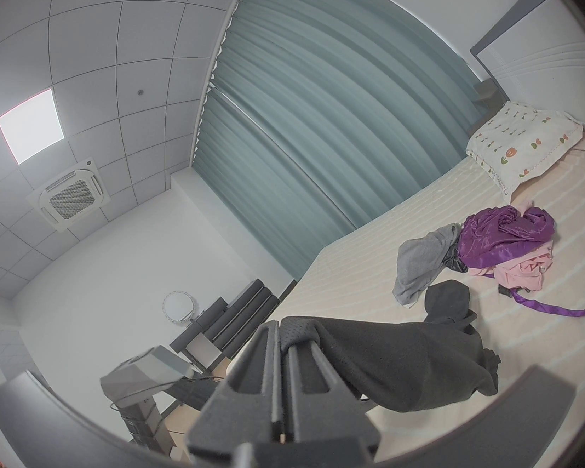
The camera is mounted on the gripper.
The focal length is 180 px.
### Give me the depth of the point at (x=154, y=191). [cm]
roughly 269.0 cm

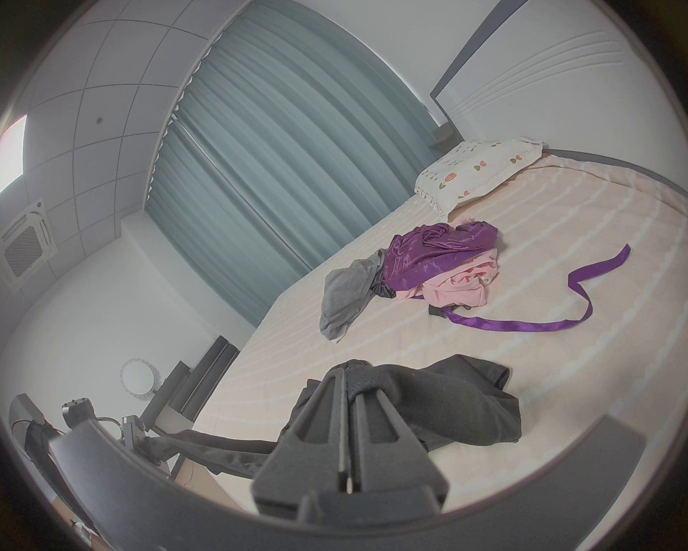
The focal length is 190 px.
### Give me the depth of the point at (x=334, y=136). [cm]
roughly 124.1 cm

